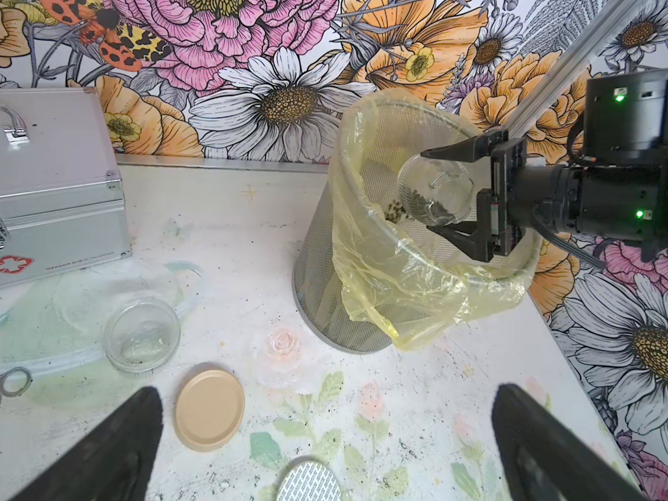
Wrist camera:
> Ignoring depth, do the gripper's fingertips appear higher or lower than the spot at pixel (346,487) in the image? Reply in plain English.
In the image, the gripper's fingertips appear higher than the spot at pixel (346,487).
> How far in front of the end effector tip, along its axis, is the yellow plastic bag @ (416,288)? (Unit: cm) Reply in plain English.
Counting only the direction the gripper points, the yellow plastic bag is ahead of the jaw tips by 19.6 cm.
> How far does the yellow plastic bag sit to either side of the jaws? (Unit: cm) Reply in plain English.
The arm's lateral step to align the jaws with the yellow plastic bag is 7.9 cm to the right.
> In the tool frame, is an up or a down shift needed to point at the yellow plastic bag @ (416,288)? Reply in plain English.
For pointing at the yellow plastic bag @ (416,288), the required vertical shift in the gripper's frame is down.
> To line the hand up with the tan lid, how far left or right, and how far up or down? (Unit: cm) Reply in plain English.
In the wrist camera view, aligning the jaws with the tan lid takes a move of 14.9 cm to the left and 29.8 cm down.
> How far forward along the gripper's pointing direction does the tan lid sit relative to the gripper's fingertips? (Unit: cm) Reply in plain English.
The approach-axis offset between the TCP and the tan lid is 20.4 cm.
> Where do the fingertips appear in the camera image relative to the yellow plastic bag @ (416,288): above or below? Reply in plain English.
In the camera image, the fingertips are below the yellow plastic bag @ (416,288).
